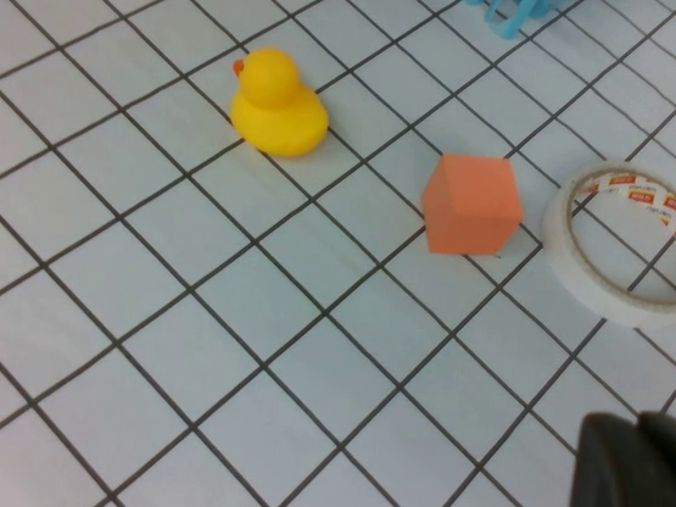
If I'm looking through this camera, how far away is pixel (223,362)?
~12.7 in

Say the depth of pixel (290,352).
~13.1 in

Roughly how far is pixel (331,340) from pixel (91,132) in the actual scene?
~6.2 in

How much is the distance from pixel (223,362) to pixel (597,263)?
~8.3 in

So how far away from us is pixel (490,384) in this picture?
~13.8 in

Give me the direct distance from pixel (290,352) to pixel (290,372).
~0.4 in

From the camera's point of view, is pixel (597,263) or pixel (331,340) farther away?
pixel (597,263)

